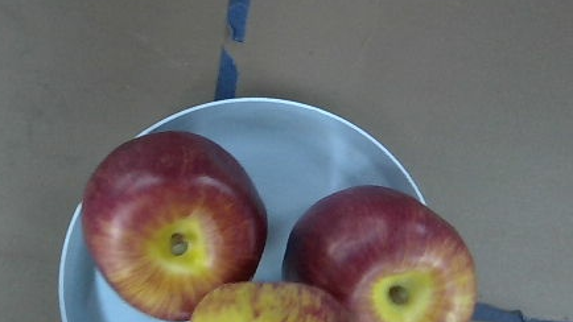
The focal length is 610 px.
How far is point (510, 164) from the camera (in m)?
0.311
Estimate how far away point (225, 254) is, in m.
0.238
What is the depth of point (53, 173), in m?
0.303
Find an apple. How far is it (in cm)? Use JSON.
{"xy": [173, 211], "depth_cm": 23.2}
